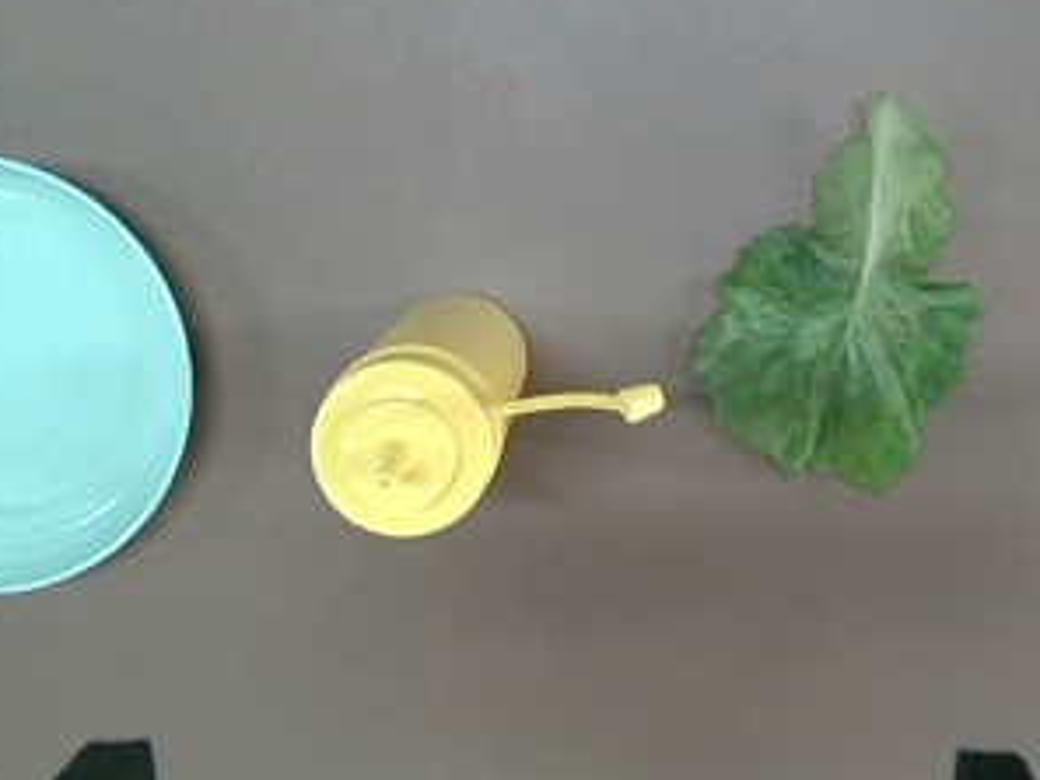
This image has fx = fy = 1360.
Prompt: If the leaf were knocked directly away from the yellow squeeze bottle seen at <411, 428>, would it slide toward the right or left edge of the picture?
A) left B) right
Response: B) right

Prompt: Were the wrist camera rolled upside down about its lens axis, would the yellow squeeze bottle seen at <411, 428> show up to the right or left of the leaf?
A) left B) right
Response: B) right

